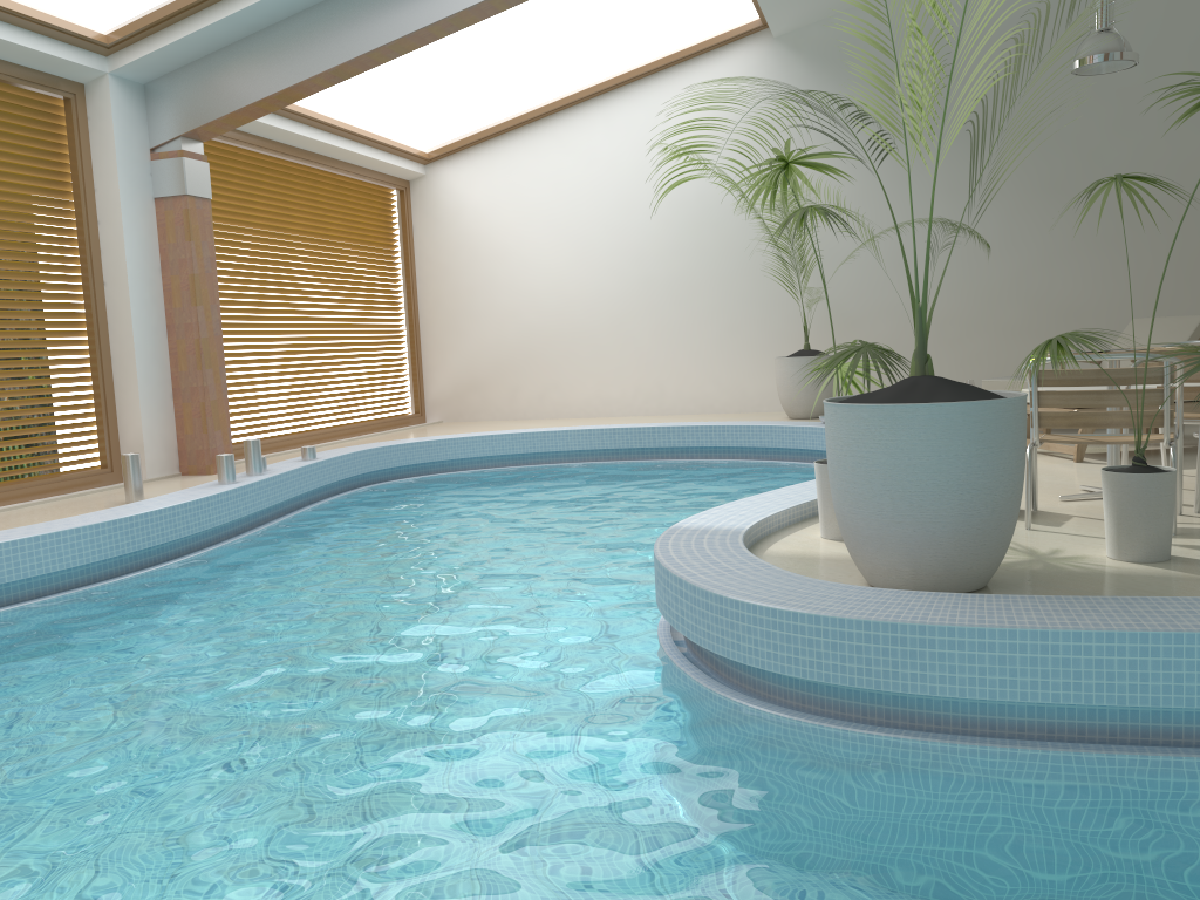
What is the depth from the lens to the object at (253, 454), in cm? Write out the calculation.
Edges: (253, 438), (256, 475)
Physical size across the view: about 26.0 cm
Size in the image = sqrt((256 - 253)^2 + (475 - 438)^2) = 37 px
Focal length: about 1040 px
Distance from the camera = focal length * physical size / size in the image = 1040 * 26.0 / 37 = 730.8 cm
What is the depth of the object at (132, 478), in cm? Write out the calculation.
Edges: (130, 452), (134, 501)
Physical size across the view: about 32.4 cm
Size in the image = sqrt((134 - 130)^2 + (501 - 452)^2) = 49 px
Distance from the camera = focal length * physical size / size in the image = 1040 * 32.4 / 49 = 687.7 cm
